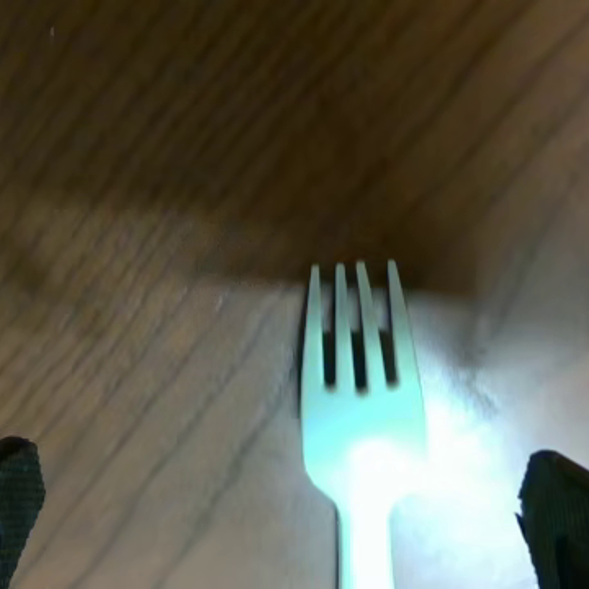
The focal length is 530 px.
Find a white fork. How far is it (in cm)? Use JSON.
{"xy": [364, 424], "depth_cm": 10.5}
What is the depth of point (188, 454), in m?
0.126
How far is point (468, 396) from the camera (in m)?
0.115
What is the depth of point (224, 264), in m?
0.110
